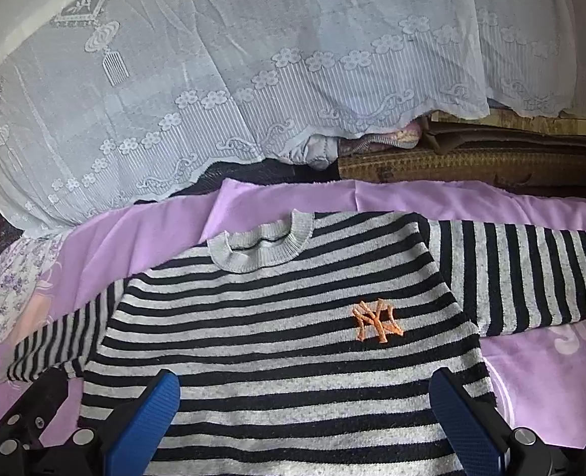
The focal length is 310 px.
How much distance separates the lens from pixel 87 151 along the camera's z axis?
62.1cm

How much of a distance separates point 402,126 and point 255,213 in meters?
0.301

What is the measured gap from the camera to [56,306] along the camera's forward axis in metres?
0.438

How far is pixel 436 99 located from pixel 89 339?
2.105ft

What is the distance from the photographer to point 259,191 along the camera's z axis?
0.530m

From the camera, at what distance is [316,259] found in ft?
1.225

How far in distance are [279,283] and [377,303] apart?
0.391 ft

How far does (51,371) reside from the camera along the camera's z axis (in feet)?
0.352

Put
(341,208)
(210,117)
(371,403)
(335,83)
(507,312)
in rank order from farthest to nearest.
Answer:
(210,117)
(335,83)
(341,208)
(507,312)
(371,403)

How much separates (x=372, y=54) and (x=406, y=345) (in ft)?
1.498

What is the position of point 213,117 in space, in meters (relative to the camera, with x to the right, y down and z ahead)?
(-0.160, -0.249, 0.586)

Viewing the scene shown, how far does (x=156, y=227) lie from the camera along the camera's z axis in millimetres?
526

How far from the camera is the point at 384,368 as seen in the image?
23.8 centimetres

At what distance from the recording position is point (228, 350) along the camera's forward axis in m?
0.299

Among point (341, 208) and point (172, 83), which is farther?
point (172, 83)

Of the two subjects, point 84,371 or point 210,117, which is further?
point 210,117

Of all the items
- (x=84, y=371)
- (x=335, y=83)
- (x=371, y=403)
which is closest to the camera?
(x=371, y=403)

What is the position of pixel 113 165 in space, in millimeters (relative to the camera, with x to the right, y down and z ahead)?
(-430, -188, 648)

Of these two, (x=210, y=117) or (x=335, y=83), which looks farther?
(x=210, y=117)

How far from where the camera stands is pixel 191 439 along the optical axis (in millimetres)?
212

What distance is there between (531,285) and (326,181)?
453 mm

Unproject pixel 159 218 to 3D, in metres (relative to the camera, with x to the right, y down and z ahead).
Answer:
(-0.252, -0.043, 0.552)

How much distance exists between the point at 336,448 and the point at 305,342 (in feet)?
0.379
